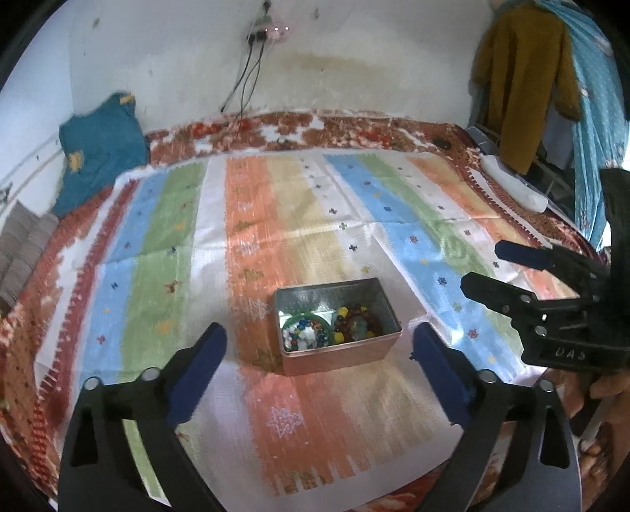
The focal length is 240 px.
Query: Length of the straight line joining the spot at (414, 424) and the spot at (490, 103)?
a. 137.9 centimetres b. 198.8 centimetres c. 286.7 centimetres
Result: a
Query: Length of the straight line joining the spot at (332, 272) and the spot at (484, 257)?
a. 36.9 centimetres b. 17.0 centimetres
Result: a
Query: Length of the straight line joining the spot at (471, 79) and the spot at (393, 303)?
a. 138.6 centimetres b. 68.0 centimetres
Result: a
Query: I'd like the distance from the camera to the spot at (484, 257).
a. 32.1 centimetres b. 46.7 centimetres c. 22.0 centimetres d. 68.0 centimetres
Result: b
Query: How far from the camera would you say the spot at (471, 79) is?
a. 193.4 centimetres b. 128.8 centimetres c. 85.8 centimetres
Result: c
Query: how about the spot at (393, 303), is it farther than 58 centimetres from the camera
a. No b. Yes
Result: a
